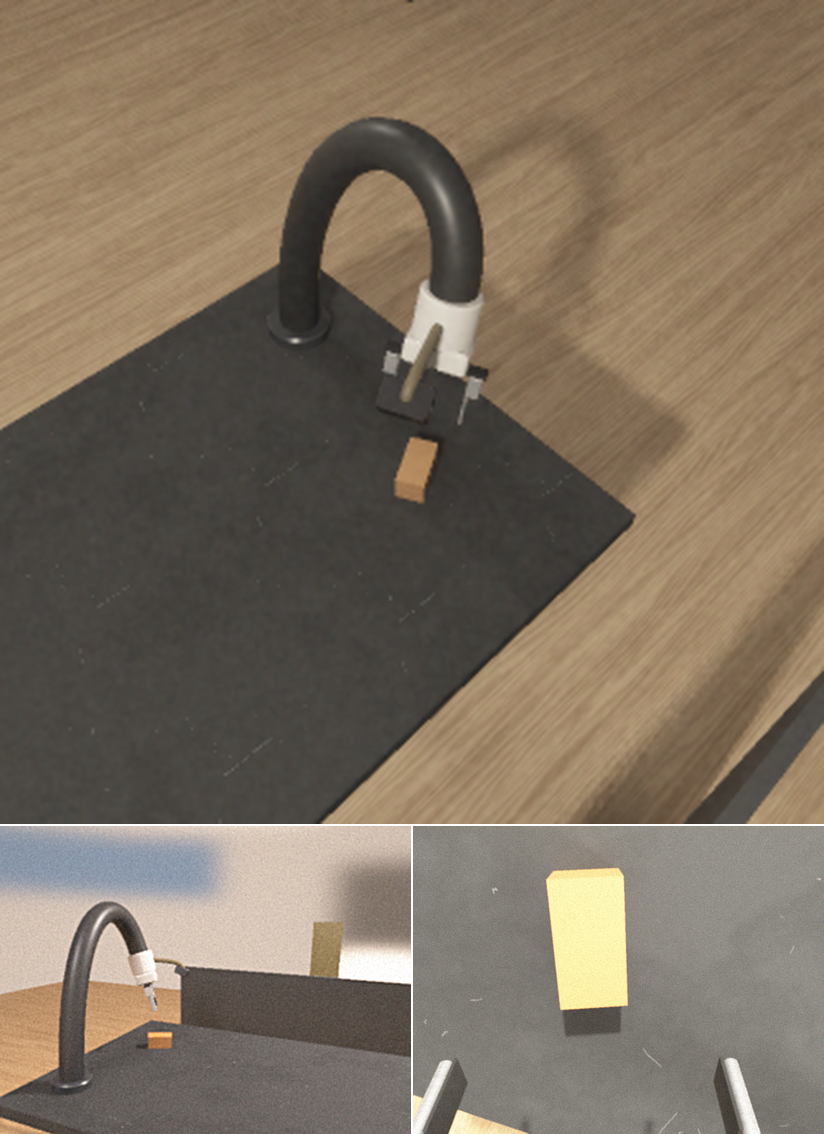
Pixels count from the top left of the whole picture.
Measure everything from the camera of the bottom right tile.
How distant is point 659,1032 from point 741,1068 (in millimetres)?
71

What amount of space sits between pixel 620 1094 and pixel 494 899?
162 mm

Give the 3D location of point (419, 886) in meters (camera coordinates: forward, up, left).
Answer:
(0.209, 0.053, 0.112)

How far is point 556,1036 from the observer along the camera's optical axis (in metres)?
0.252

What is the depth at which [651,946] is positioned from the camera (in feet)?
0.763

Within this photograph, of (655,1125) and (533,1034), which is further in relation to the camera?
(655,1125)

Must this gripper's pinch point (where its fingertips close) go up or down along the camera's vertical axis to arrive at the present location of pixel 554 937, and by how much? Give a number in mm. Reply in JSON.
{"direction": "up", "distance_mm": 51}

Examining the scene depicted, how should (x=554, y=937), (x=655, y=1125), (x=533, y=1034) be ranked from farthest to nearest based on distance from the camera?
(x=655, y=1125) → (x=533, y=1034) → (x=554, y=937)

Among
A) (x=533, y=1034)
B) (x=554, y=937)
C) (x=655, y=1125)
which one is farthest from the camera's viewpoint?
(x=655, y=1125)

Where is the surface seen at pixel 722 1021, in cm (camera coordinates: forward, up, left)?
(25.7, -2.9, -7.2)

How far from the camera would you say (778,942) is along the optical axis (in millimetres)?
237

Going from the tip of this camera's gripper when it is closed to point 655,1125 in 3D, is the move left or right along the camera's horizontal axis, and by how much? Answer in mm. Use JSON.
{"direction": "right", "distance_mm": 38}

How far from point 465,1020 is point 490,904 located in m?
0.080

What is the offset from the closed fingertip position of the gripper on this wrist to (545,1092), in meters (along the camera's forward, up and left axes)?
(0.150, -0.052, 0.044)

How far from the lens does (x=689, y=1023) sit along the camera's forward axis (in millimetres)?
256

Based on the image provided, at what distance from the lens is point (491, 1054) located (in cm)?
25.5

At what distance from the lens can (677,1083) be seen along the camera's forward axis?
27.5 centimetres

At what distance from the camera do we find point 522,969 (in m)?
0.232

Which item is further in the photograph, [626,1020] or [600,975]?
[626,1020]

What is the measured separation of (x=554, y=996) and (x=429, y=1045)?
9.2 cm

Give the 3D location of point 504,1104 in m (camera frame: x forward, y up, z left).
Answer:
(0.272, -0.092, 0.083)

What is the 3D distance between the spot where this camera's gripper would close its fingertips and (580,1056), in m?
0.143

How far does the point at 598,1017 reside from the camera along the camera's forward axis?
0.249 meters

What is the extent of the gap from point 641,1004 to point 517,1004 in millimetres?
82

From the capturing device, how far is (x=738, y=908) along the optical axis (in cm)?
22.7

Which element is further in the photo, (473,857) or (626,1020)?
(626,1020)
